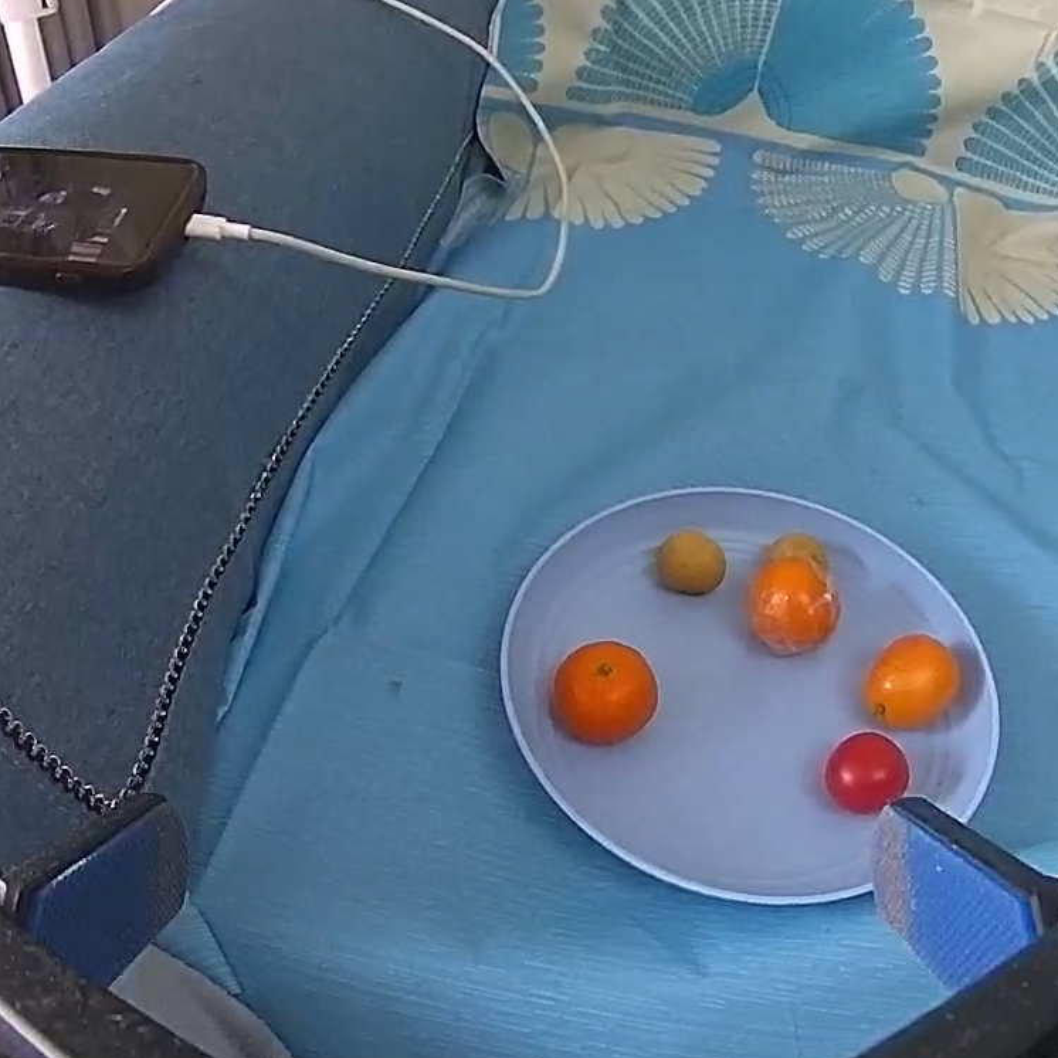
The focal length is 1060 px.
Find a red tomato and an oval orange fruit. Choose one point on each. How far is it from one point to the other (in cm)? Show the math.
Red tomato: at (868, 770), depth ≈ 35.8 cm
Oval orange fruit: at (602, 688), depth ≈ 37.1 cm
Gap in the image plane ≈ 10.0 cm
Depth gap = 37.1 - 35.8 = 1.3 cm
Distance = √(gap in the image plane² + depth gap²) = √(10.0² + 1.3²) = 10.1 cm
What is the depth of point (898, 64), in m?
0.632
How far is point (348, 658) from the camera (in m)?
0.408
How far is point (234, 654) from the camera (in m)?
0.405
